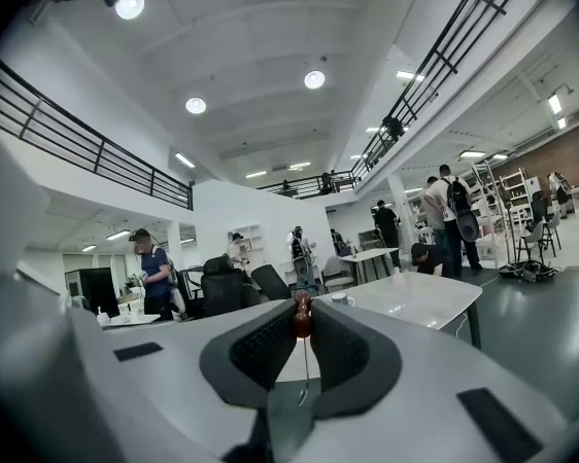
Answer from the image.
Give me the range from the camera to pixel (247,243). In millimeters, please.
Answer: 4130 mm
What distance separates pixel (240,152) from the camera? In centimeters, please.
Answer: 689.7 cm
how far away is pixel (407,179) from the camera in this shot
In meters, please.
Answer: 4.071 m
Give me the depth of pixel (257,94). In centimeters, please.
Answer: 409.7 cm
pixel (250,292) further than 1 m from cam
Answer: yes
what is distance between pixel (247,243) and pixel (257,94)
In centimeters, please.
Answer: 479.4 cm
